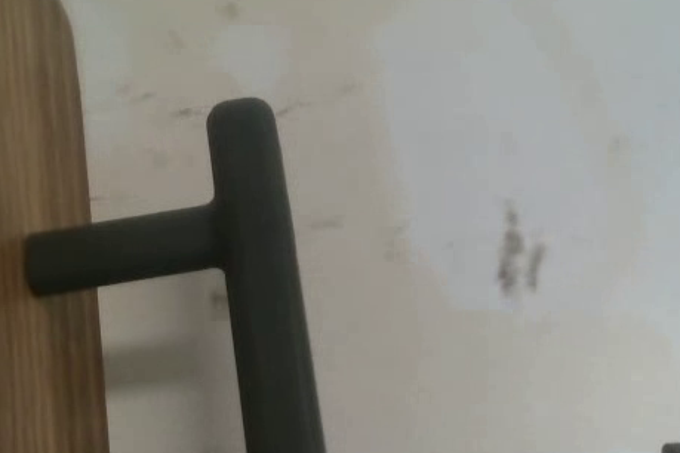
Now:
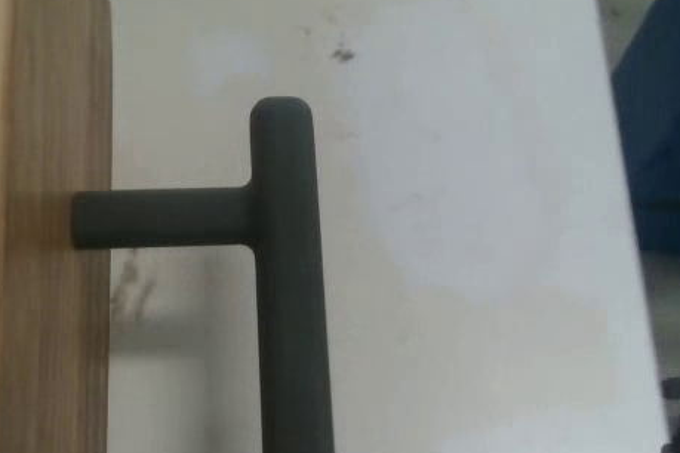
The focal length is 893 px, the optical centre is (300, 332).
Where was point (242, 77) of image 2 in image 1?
[586, 7]
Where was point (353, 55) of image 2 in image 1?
out of view
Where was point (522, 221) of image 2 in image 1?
out of view
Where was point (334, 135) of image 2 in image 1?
out of view
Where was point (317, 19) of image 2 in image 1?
out of view
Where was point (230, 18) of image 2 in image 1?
out of view
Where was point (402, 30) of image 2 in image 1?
out of view
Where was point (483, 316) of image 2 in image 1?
out of view
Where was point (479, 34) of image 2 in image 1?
out of view
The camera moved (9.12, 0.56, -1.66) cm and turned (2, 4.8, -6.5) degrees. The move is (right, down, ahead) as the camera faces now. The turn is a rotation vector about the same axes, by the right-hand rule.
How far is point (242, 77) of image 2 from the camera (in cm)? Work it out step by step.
Match in image 1: (586, 7)
Lens distortion: small
Corrected for the turn = (586, 7) rotated by (-2, -4.8, 6.5) degrees = (535, 78)
Shift in x = 535 - 242 = 293 px
Pixels from centre = 535 - 300 = 235 px
Depth = (focal length * move right - pixels from centre * move ahead) / shift = (893 * 9.12 - 235 * (-1.66)) / 293 = (8144.16 - (-390.1)) / 293 = 8534.26 / 293 = 29.1 cm
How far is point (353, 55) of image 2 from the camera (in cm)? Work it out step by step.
Match in image 1: out of view, so can't triangulate
Depth by eye ≈ 30.0 cm
